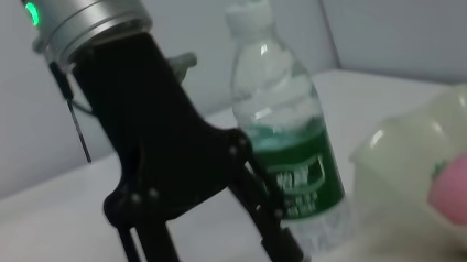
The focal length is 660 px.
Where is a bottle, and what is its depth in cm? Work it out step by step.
Position in the image: (285, 139)
Edge pixels: (239, 6), (329, 246)
Apparent span = sqrt((329 - 239)^2 + (246 - 6)^2) = 256 px
Actual span: about 17.6 cm
Depth = focal length * actual span / apparent span = 660 * 17.6 / 256 = 45.4 cm
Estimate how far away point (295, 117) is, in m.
0.442
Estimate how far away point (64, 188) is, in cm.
76.5
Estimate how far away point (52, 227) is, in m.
0.657
